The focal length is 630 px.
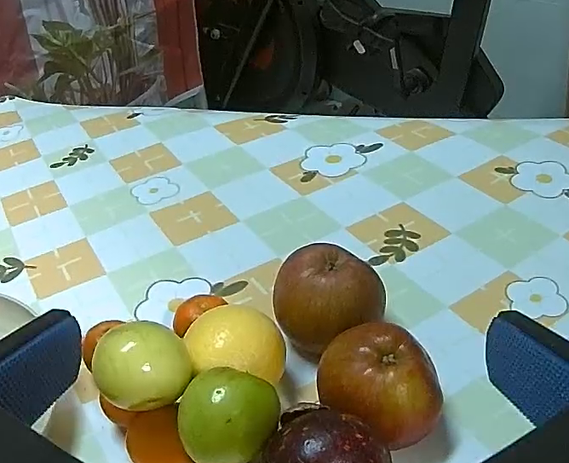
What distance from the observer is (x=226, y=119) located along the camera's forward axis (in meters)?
0.620

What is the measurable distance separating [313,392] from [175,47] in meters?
1.082

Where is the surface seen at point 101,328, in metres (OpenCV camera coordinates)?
(-0.105, 0.058, 0.356)

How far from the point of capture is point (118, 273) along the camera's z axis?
44.5cm

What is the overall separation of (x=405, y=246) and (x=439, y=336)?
3.45 inches

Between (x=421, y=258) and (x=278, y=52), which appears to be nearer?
(x=421, y=258)

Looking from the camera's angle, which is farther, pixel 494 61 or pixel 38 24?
pixel 494 61

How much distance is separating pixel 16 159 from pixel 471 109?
2.736ft

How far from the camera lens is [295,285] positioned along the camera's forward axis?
0.345 m

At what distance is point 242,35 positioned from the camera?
4.412ft

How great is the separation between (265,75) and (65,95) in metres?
0.460

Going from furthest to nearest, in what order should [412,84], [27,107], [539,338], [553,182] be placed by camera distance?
[412,84]
[27,107]
[553,182]
[539,338]

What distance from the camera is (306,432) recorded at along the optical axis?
254mm

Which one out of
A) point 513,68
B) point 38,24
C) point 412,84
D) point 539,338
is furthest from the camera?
point 513,68

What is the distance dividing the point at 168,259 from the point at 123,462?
170 millimetres

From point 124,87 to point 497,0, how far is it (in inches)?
31.34

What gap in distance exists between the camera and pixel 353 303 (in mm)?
335

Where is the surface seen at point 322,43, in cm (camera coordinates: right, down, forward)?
(8.0, -38.9, 128.8)

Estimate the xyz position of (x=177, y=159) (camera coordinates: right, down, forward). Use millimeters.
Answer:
(-97, -64, 568)

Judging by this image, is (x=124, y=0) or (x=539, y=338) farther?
(x=124, y=0)

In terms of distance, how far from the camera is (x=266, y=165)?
540 mm

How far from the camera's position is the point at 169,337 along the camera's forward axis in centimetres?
30.2

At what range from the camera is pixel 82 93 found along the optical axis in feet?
3.805
